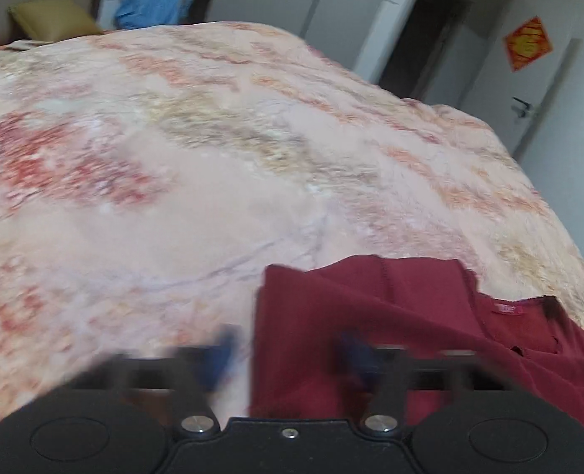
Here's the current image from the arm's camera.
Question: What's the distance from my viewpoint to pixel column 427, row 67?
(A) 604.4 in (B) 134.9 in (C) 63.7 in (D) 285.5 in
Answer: B

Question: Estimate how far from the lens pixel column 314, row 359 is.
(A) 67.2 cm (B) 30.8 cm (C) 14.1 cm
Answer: C

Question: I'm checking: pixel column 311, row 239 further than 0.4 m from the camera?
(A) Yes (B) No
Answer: B

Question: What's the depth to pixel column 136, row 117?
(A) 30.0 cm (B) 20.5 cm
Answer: A

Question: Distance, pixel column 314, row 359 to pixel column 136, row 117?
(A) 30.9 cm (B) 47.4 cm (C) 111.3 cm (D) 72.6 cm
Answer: A

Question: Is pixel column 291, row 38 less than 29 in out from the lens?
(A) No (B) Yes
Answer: A

